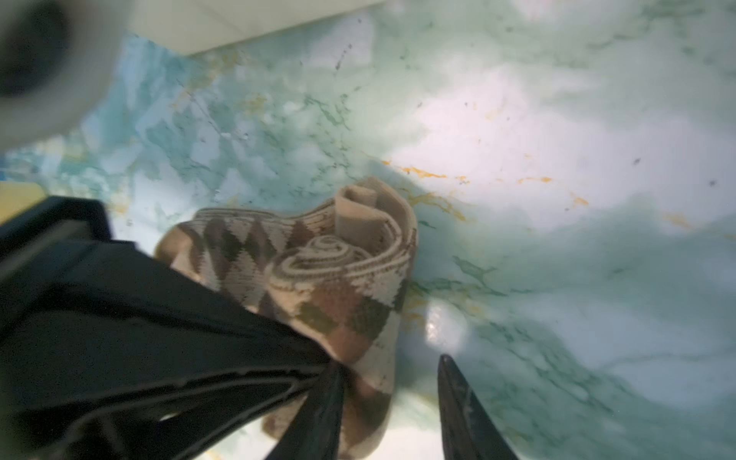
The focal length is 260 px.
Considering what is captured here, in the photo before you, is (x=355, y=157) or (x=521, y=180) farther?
(x=355, y=157)

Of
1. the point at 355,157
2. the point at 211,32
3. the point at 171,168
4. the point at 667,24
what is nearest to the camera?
the point at 667,24

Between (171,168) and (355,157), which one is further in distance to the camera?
(171,168)

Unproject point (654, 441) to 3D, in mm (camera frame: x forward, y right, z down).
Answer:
(80, 83, 64)

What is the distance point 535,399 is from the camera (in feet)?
0.30

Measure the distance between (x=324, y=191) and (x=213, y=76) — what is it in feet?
0.36

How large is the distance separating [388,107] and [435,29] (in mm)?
33

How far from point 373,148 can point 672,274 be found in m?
0.11

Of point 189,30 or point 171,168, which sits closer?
point 189,30

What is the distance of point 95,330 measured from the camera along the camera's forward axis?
6.4 cm

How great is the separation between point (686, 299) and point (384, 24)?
0.459 feet

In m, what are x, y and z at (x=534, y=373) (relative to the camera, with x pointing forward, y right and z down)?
(0.093, 0.053, 0.051)

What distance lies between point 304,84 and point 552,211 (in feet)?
0.41

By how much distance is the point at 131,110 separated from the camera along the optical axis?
20.6 centimetres

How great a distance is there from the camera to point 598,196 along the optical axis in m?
0.08

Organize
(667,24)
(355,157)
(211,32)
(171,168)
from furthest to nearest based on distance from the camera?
(171,168) → (211,32) → (355,157) → (667,24)

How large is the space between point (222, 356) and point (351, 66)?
11.8 centimetres

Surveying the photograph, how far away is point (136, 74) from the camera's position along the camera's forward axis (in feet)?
0.66

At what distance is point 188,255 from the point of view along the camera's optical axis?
107 mm

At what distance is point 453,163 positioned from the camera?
3.98 inches

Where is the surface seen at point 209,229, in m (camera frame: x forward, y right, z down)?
(0.114, -0.079, 0.002)

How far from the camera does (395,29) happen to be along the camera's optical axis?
10.9cm

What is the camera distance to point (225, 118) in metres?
0.16
